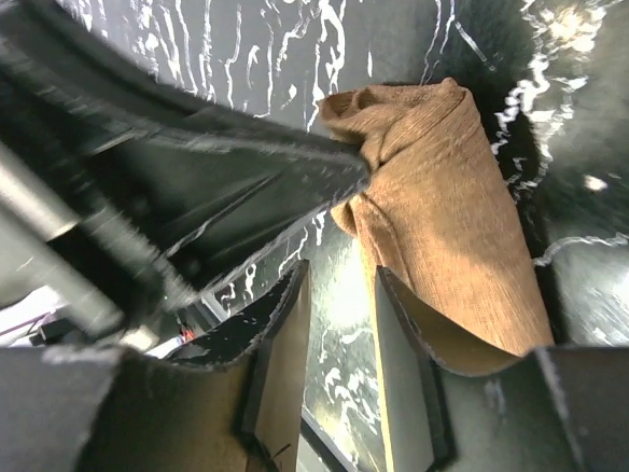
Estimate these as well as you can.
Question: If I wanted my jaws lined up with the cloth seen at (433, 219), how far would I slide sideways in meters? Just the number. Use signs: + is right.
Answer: 0.036

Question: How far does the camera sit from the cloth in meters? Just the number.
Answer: 0.160

